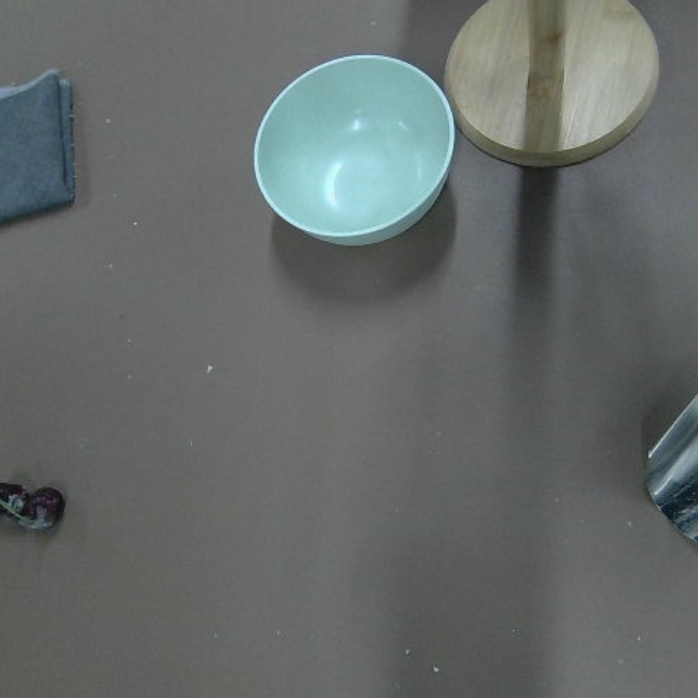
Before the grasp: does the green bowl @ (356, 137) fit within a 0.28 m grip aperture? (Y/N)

Y

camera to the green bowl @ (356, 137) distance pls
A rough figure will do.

49 cm

